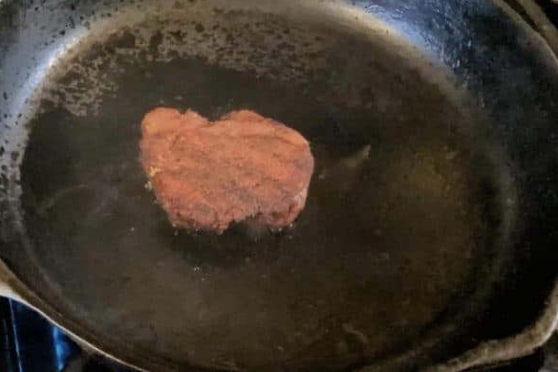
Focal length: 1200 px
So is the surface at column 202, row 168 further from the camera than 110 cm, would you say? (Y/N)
N
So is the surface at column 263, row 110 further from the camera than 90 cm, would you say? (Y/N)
N
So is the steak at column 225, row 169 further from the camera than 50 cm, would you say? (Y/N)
Y
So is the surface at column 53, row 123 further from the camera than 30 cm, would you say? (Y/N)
Y
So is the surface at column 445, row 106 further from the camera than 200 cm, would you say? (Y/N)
N
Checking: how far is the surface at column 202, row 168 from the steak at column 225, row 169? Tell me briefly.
Somewhere around 1.2 cm.
